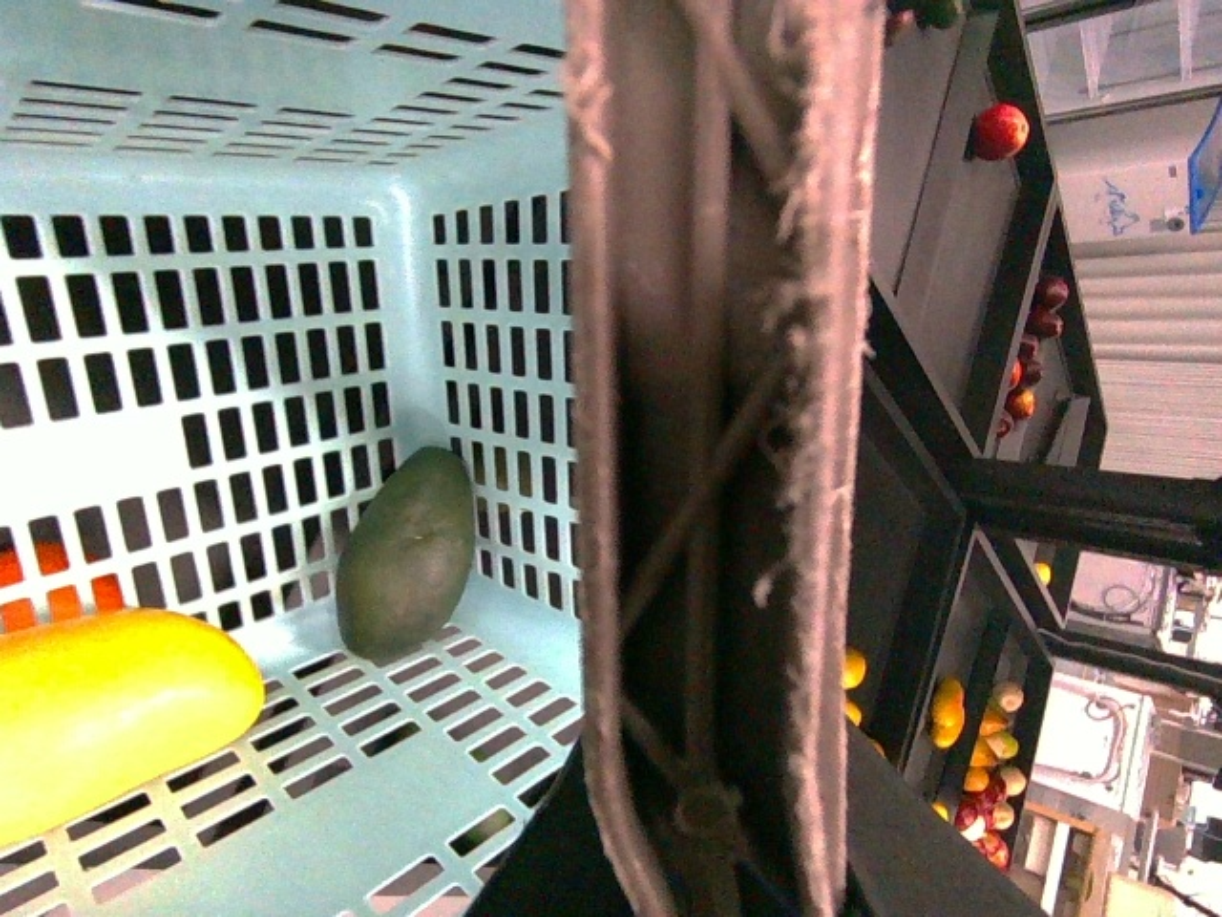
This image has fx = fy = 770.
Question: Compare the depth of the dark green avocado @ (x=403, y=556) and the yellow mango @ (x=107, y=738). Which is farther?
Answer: The dark green avocado, by depth.

